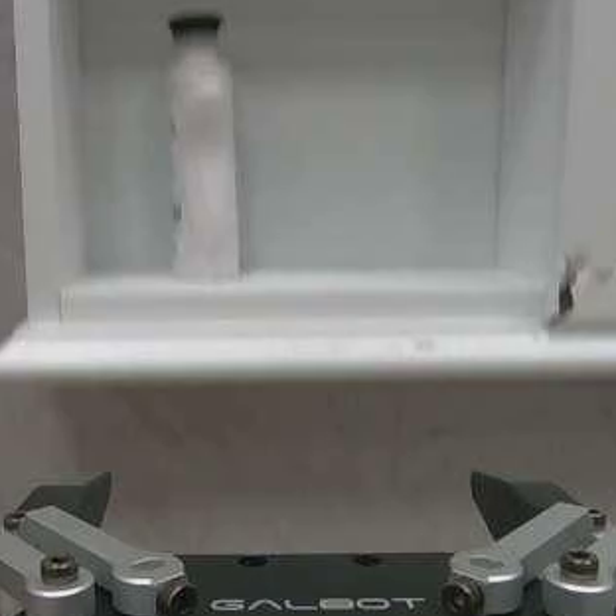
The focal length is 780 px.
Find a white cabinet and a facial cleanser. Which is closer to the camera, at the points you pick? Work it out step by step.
White cabinet: at (289, 350), depth ≈ 39.3 cm
Facial cleanser: at (204, 151), depth ≈ 43.5 cm
Compare the depths: 39.3 < 43.5
Answer: white cabinet
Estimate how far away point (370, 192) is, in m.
0.510
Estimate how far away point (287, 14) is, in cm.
48.8
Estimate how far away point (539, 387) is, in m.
0.521
